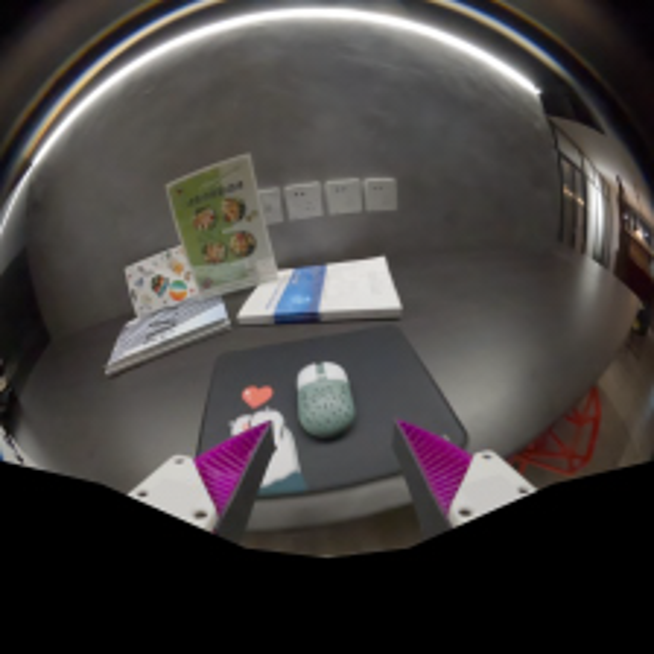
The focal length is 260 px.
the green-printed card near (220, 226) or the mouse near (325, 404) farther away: green-printed card
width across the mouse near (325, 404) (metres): 0.06
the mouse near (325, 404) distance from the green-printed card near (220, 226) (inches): 18
